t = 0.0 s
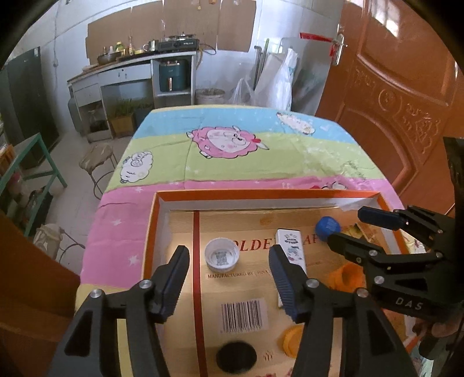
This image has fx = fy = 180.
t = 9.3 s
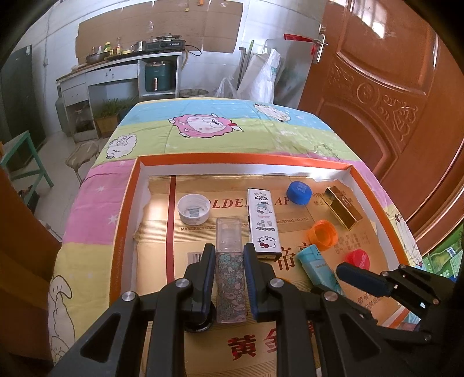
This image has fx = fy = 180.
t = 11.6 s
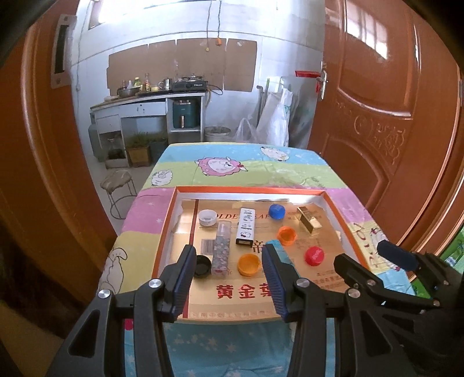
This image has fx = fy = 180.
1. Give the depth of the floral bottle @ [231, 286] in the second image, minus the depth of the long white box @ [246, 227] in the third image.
-15.4 centimeters
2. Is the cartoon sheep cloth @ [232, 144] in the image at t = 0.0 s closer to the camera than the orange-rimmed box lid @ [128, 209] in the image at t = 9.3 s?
No
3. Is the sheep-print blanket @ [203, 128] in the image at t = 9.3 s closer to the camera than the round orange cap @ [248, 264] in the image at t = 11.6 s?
No
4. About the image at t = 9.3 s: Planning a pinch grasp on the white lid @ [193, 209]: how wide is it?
3.0 centimeters
